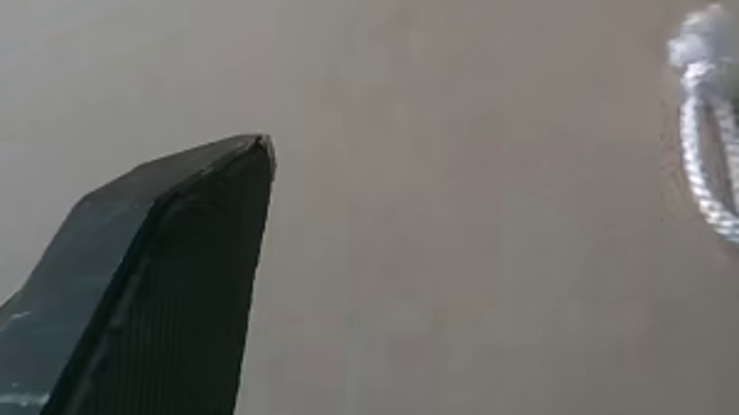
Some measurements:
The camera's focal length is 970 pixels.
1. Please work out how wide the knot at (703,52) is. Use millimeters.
Roughly 10 millimeters.
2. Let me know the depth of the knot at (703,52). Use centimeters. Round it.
14 centimeters, roughly.
